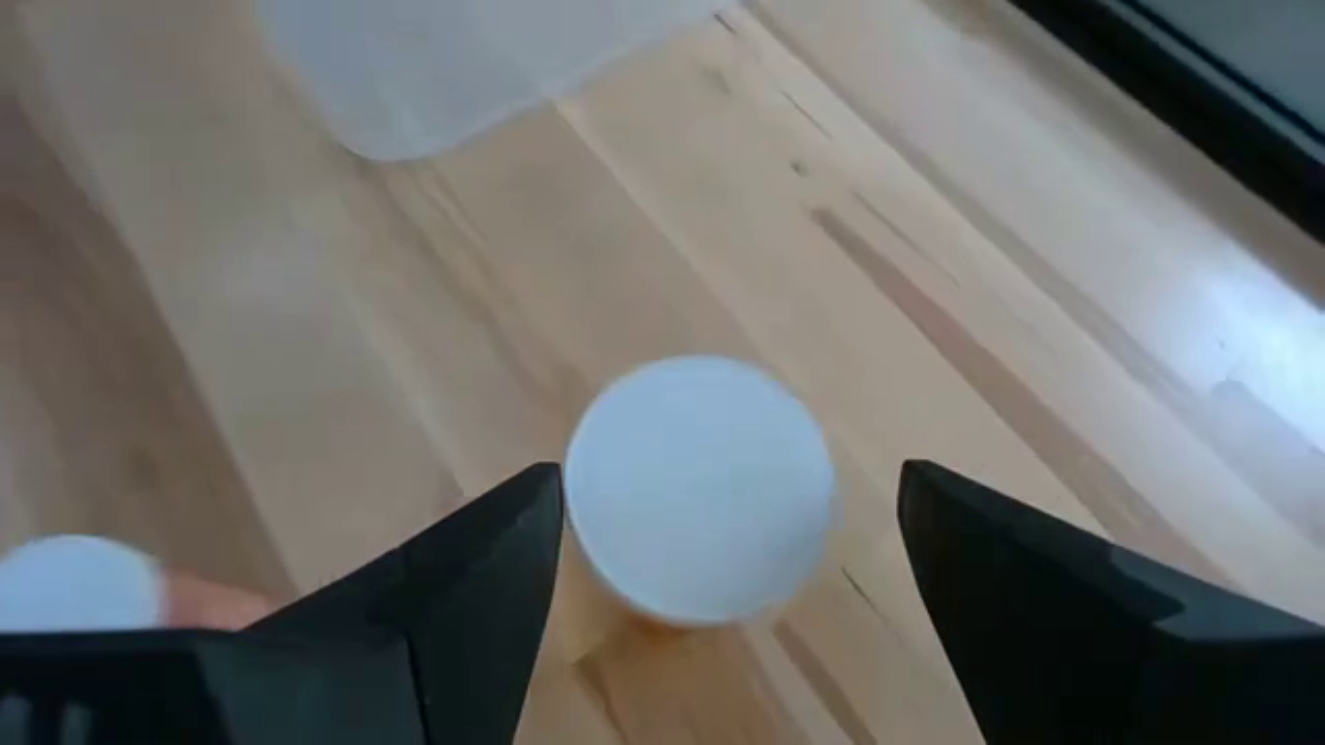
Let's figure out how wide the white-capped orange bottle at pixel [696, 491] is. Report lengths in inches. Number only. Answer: 1.7
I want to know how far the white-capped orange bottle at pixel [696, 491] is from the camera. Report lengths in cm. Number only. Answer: 10.7
